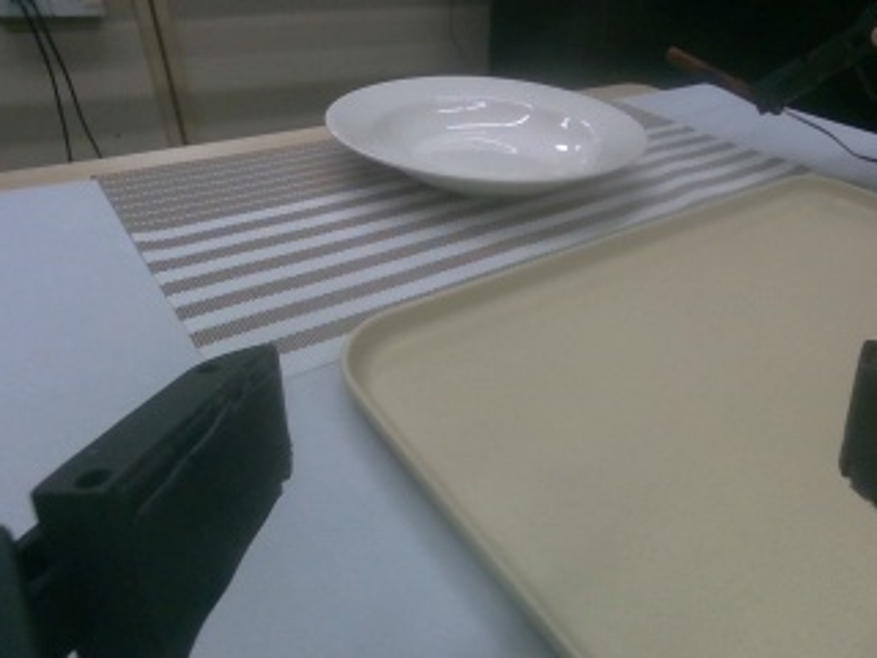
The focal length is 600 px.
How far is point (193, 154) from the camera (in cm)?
40.2
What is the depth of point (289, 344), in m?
0.245
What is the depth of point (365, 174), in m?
0.393
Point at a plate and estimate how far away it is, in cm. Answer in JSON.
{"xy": [489, 135], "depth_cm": 45.0}
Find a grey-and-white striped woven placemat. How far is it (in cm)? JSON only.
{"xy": [291, 237], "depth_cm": 31.7}
